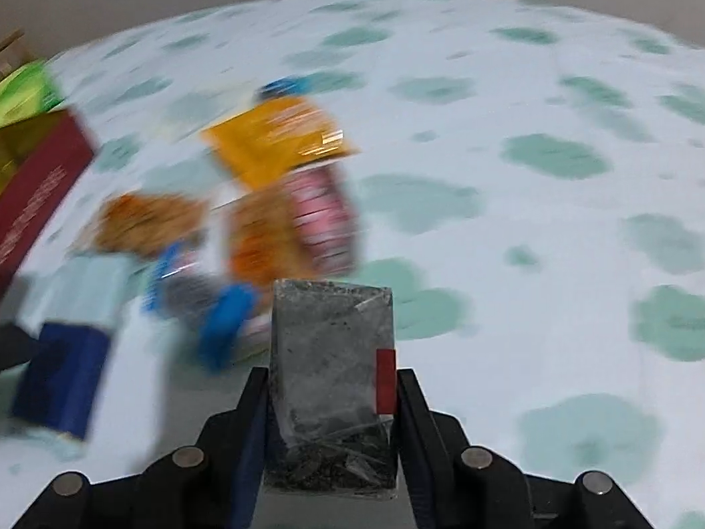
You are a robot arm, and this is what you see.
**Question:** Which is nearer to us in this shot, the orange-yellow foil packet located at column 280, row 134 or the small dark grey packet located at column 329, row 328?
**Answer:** small dark grey packet

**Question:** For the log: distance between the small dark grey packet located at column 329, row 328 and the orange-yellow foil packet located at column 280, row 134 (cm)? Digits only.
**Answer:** 16.3

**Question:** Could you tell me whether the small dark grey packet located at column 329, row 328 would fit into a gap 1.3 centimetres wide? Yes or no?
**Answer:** No

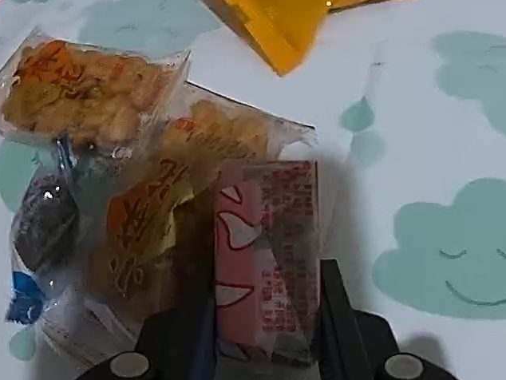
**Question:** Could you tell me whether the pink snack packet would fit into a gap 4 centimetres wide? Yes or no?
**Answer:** Yes

